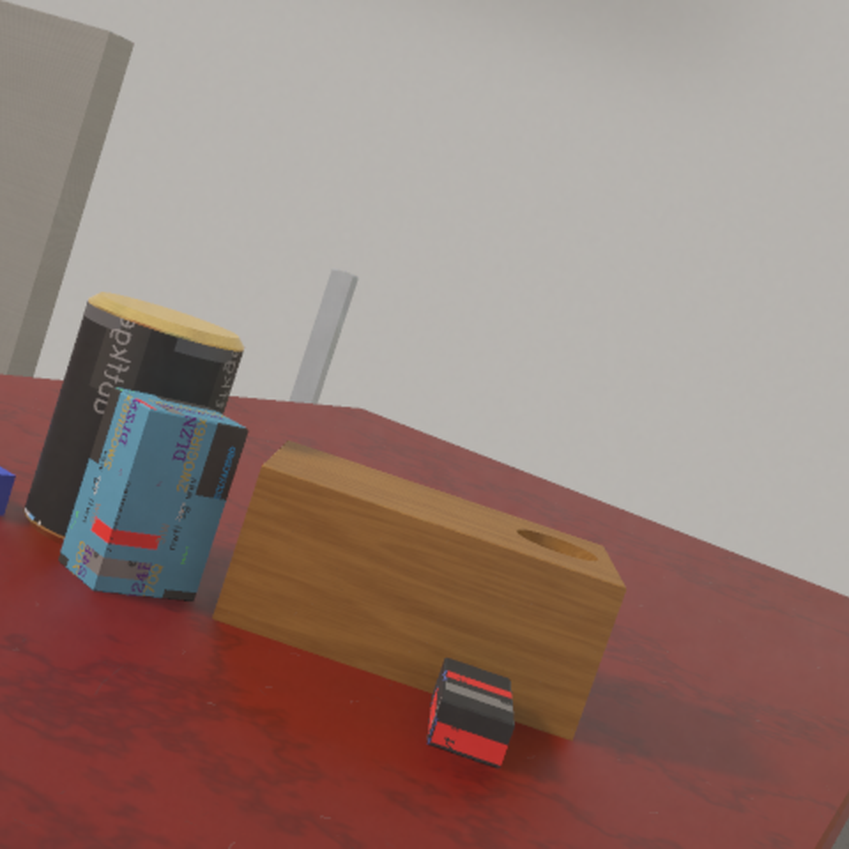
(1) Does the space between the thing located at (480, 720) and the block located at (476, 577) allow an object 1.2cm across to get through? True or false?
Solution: false
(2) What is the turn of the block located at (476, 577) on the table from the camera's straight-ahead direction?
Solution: about 89 deg
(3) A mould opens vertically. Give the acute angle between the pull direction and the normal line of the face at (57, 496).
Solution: about 90 deg
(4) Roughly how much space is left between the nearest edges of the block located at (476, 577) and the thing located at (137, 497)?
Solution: about 1.1cm
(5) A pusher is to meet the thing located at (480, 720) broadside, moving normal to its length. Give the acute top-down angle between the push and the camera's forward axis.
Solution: about 88 deg
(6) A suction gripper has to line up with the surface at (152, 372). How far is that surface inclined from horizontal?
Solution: about 90 deg
